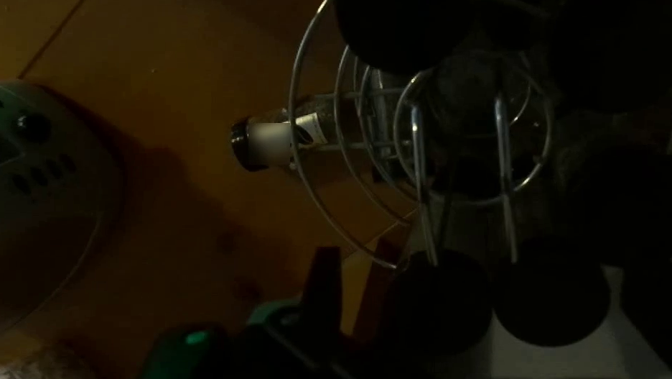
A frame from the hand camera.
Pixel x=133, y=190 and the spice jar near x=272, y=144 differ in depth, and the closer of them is the spice jar near x=272, y=144.
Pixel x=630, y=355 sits 29.5 cm from the camera.
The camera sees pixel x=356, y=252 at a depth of 47.5 cm.
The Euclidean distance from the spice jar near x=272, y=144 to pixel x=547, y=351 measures 25.3 cm.
